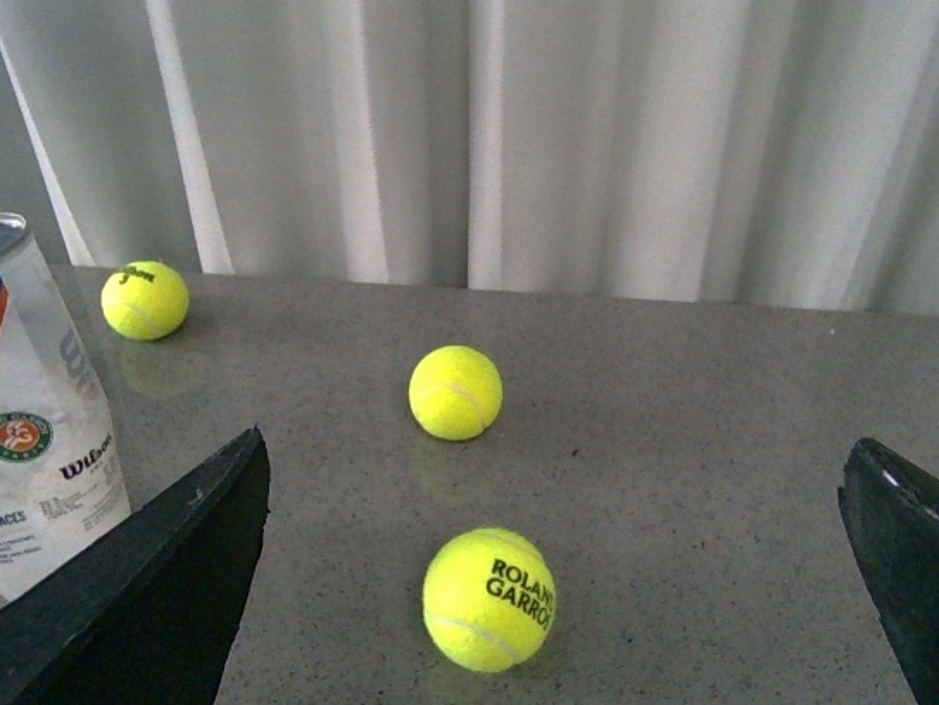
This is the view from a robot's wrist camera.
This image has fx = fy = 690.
**Question:** How far do the fingertips need to slide left or right to match up with the can at pixel <18, 412>? Answer in a sentence.
**Answer:** The arm's lateral step to align the jaws with the can at pixel <18, 412> is 0.204 m to the left.

**Question:** Looking down the gripper's axis, how far ahead of the tips is the can at pixel <18, 412>? Answer in a sentence.
**Answer:** Ignoring sideways offset, the can at pixel <18, 412> is ahead of the fingertips along the tool axis by 0.145 m.

